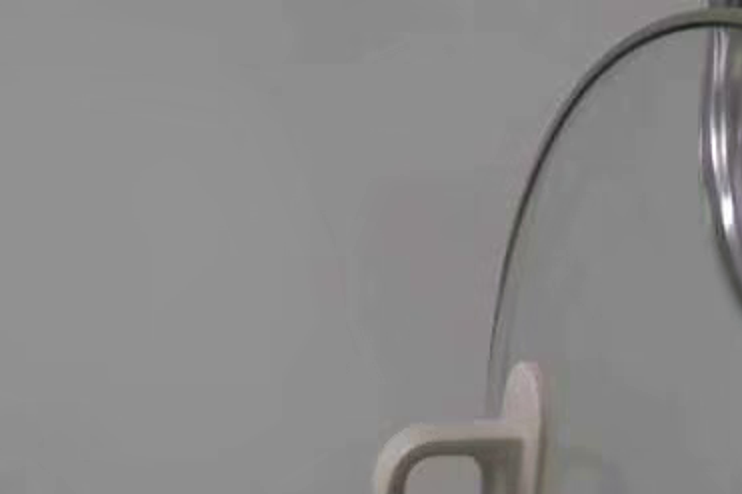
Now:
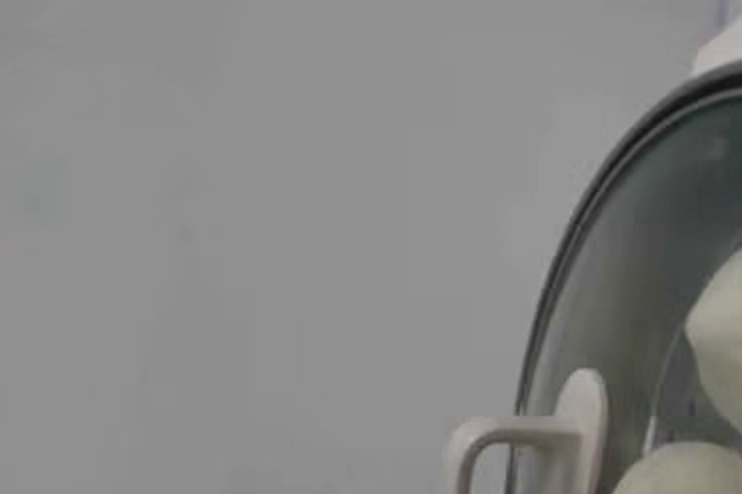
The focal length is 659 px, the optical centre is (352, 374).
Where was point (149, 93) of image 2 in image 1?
out of view
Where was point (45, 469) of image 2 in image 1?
[207, 166]
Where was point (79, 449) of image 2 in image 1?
[237, 143]
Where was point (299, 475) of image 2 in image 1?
[453, 151]
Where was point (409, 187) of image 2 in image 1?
out of view
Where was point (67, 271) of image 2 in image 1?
out of view
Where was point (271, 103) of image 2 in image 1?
out of view
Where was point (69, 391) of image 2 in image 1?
[223, 84]
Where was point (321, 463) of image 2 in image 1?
[475, 137]
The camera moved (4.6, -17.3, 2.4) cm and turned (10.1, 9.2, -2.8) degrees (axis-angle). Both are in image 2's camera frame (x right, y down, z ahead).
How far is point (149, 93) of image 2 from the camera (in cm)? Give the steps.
Match in image 1: out of view, so can't triangulate
Depth by eye ~ 55.1 cm
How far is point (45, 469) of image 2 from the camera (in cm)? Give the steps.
Match in image 1: (207, 166)
Lens distortion: small
Corrected for the turn = (207, 166) rotated by (-10.1, -9.2, 2.8) degrees = (107, 272)
Shift in y = 272 - 469 = -197 px
Pixels from centre = 272 - 374 = -102 px
Depth = (focal length * move down - pixels from centre * move ahead) / shift = (659 * (-17.3) - (-102) * 2.4) / (-197) = (-11400.7 - (-244.8)) / (-197) = -11155.9 / (-197) = 56.6 cm
